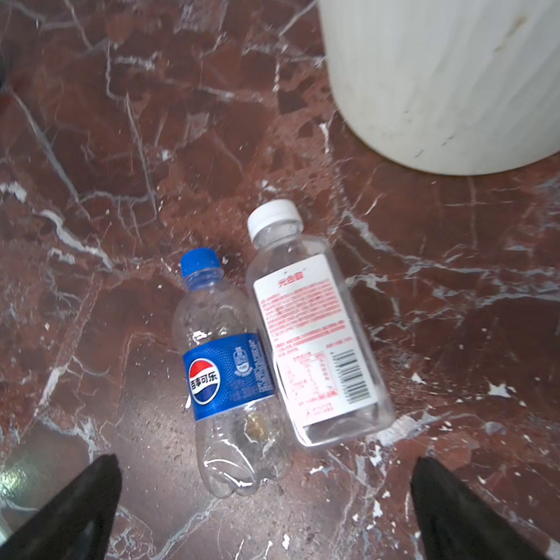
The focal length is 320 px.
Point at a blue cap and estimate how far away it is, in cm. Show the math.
Position in the image: (202, 258)
Endpoints: (180, 266), (216, 255)
Apparent size = √((216 − 180)² + (266 − 255)²) = 38 px
Actual size ≈ 2.8 cm
Distance = focal length × actual size ÷ apparent size = 320 × 2.8 ÷ 38 = 23.6 cm
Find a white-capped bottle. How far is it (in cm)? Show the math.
Position in the image: (322, 359)
Endpoints: (263, 204), (351, 438)
Apparent size = √((351 − 263)² + (438 − 204)²) = 250 px
Actual size ≈ 15.4 cm
Distance = focal length × actual size ÷ apparent size = 320 × 15.4 ÷ 250 = 19.7 cm
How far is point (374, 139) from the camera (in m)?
0.249
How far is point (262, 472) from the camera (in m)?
0.190
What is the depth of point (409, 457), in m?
0.218
